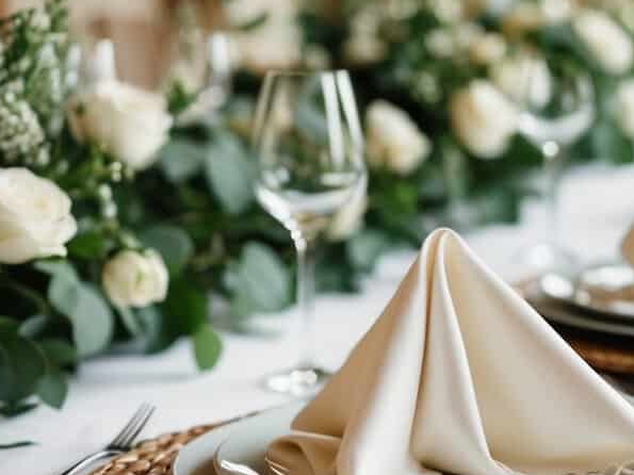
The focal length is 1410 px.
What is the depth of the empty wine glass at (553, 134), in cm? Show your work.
Edges: (556, 62), (556, 267)
Physical size ≈ 25.4 cm
Apparent size = 267 - 62 = 205 px
Depth = focal length × physical size / apparent size = 1410 × 25.4 / 205 = 174.7 cm
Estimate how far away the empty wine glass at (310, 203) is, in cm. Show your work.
Edges: (310, 69), (310, 391)
Physical size ≈ 27.5 cm
Apparent size = 391 - 69 = 322 px
Depth = focal length × physical size / apparent size = 1410 × 27.5 / 322 = 120.4 cm
